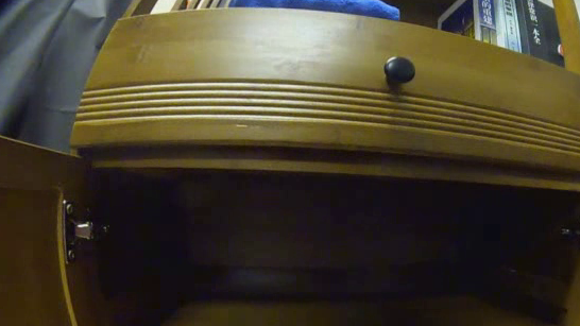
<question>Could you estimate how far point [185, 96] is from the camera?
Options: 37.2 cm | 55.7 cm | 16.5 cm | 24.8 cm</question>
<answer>24.8 cm</answer>
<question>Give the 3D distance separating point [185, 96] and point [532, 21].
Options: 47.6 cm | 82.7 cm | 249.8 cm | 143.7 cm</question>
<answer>47.6 cm</answer>
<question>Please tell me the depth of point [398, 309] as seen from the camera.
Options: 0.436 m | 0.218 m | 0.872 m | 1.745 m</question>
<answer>0.436 m</answer>
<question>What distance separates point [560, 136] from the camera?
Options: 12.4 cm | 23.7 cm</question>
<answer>23.7 cm</answer>
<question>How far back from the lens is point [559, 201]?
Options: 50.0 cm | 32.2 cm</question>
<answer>32.2 cm</answer>
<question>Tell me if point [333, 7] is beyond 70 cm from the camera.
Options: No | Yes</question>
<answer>No</answer>
